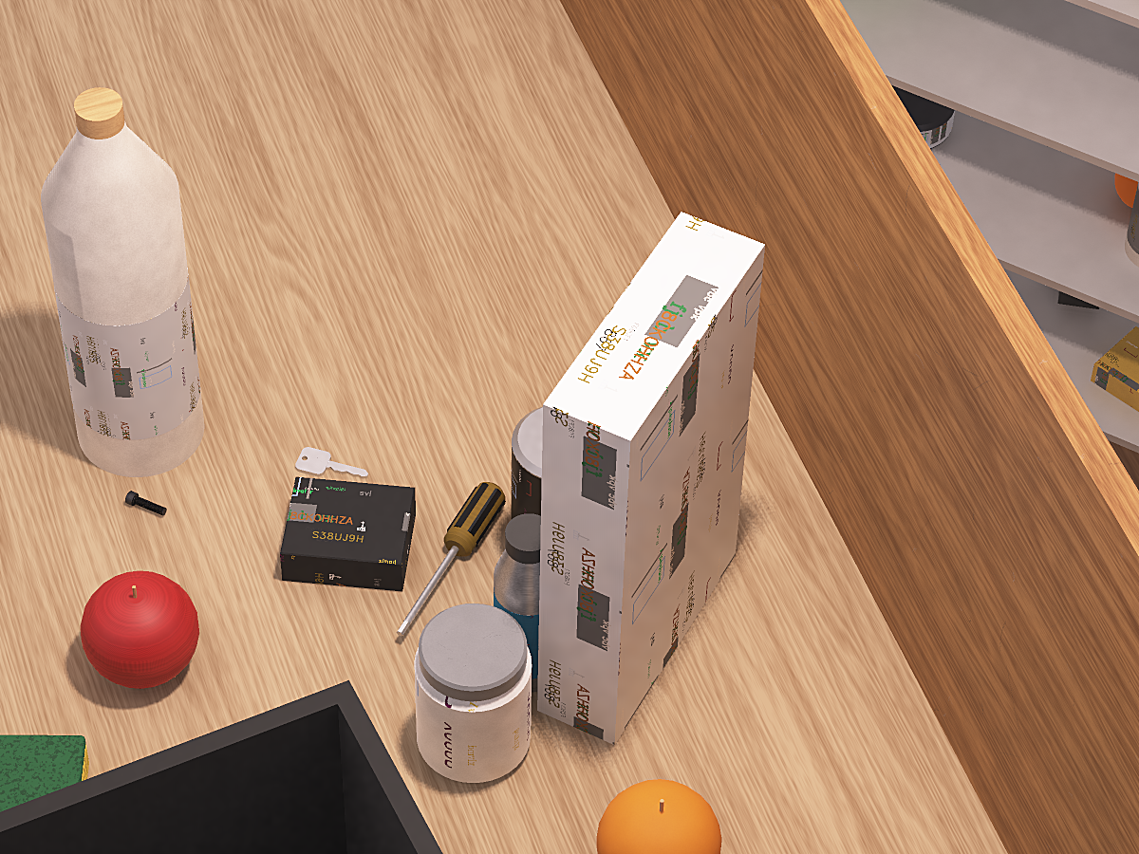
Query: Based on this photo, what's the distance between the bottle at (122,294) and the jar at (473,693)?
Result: About 0.35 metres, straight-line.
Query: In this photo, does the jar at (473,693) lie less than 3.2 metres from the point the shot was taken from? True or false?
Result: True
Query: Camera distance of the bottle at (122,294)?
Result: That's 2.01 metres.
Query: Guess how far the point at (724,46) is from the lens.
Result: 2.10 metres.
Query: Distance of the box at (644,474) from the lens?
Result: Looks like 1.83 metres.
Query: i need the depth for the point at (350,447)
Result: About 2.17 metres from the camera.
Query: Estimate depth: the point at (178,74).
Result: Around 2.41 metres.
